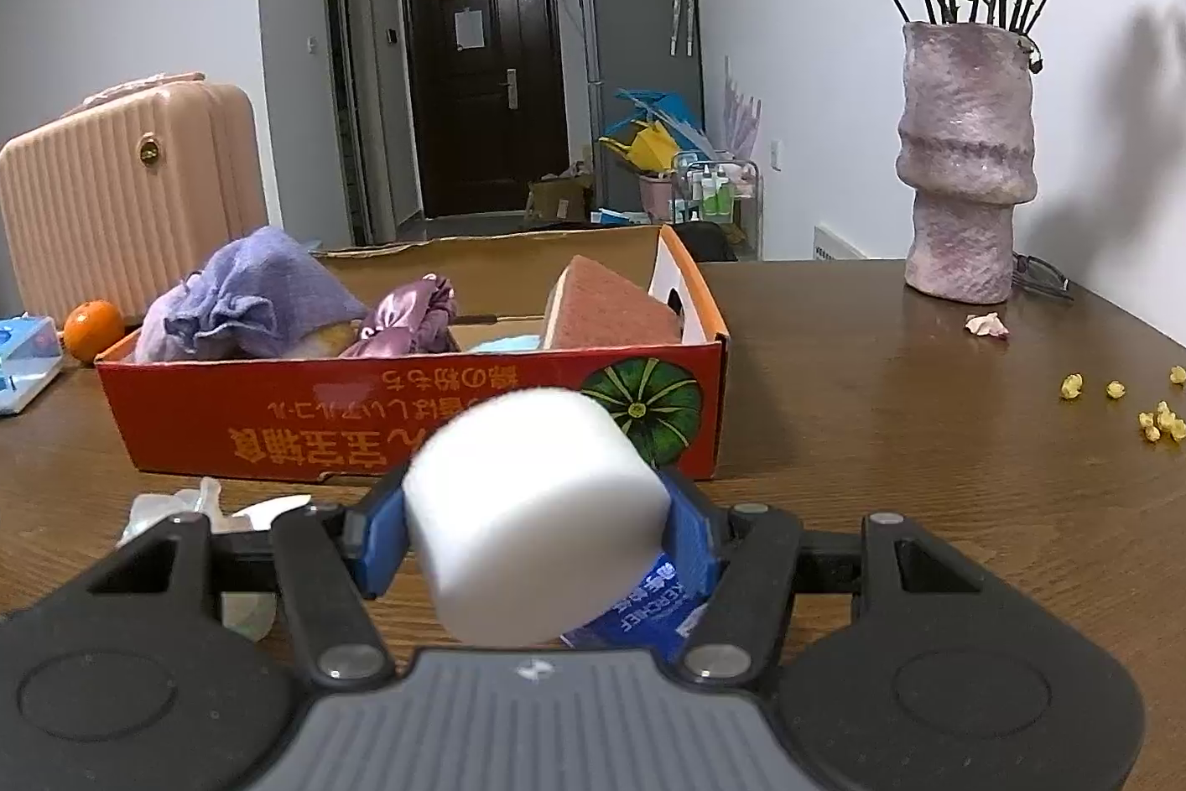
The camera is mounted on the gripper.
Operator: width of the white block at pixel 533,507? Measure in centimetres. A rough figure will do.
Robot: about 5 cm
Operator: Quick check: how far is the red cardboard box at pixel 253,416 from the pink suitcase at pixel 118,196? Measure in centimetres. A rough figure will do.
Robot: about 38 cm
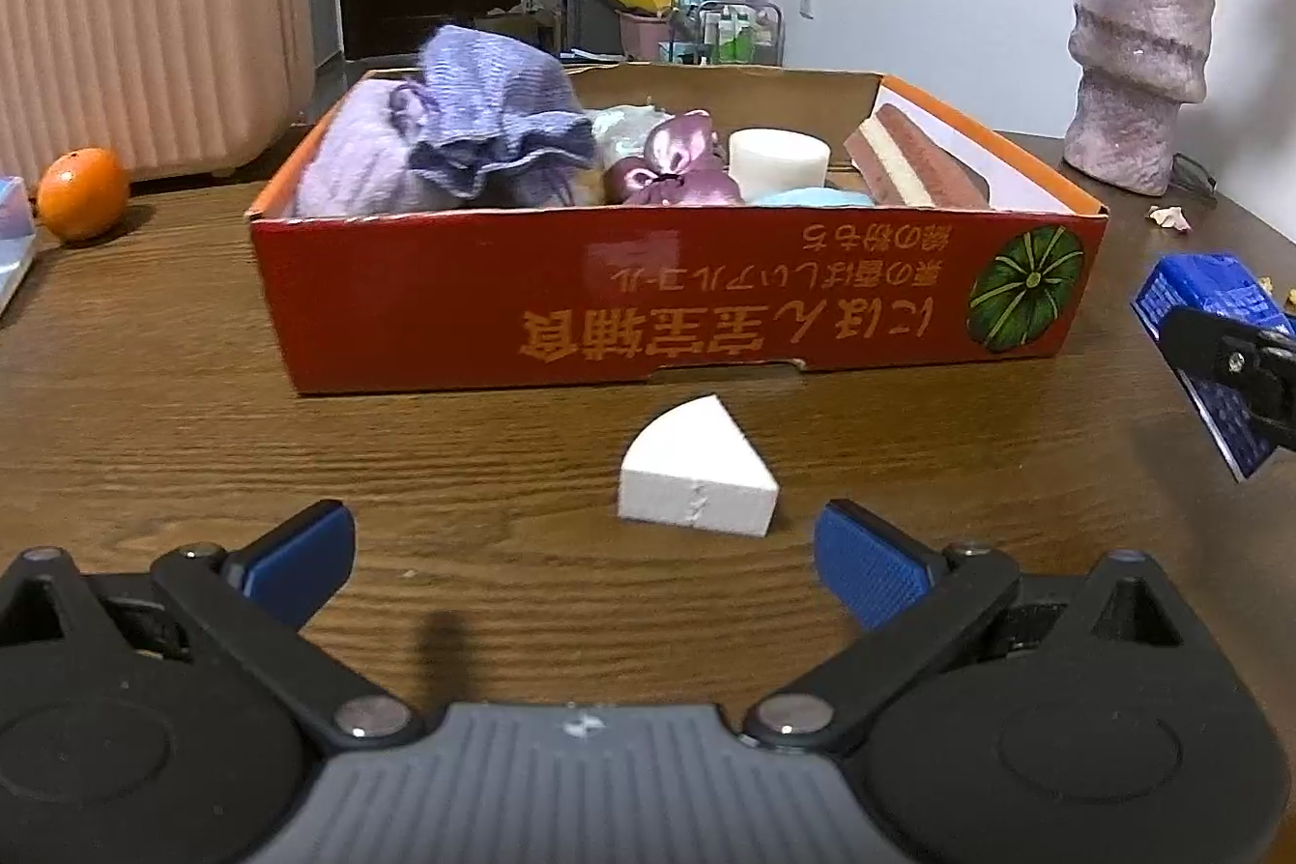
Operator: width of the white wedge-shaped sponge? Measure in centimetres. A rough figure will do.
Robot: about 4 cm
Operator: Quick check: how far is the white wedge-shaped sponge at pixel 689,474 from the red cardboard box at pixel 464,299? Measure in centimetres. A rough figure will do.
Robot: about 9 cm
